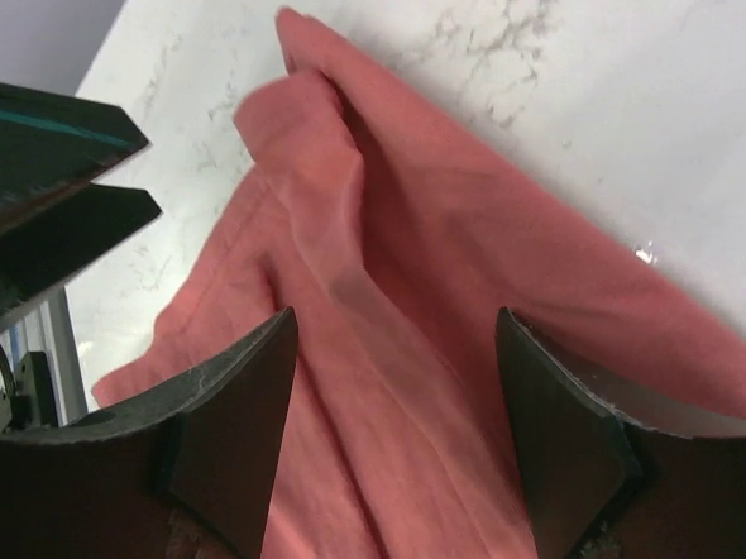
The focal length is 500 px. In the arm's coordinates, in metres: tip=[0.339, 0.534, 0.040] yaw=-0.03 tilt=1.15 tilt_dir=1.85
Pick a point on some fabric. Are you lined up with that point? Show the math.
Fabric: pixel (374, 220)
Where the gripper would land if lowered vertically: (397, 325)
Offset right in the image ≈ -0.016 m
Offset up in the image ≈ 0.039 m
Image right, in the arm's axes = (cos(yaw), sin(yaw)) = (cos(-0.03), sin(-0.03)) = (1.000, -0.030)
Image up, in the arm's axes = (-sin(yaw), cos(yaw)) = (0.030, 1.000)
Move = offset right * image right + offset up * image up = -0.016 * (1.000, -0.030) + 0.039 * (0.030, 1.000) = (-0.015, 0.039) m
Target = tip + move = (0.339, 0.534) + (-0.015, 0.039) = (0.324, 0.573) m
Distance to move = sqrt((-0.015)^2 + 0.039^2) = 0.042 m
Lined up (within 0.02 m)? 0.042 >= 0.02, so no
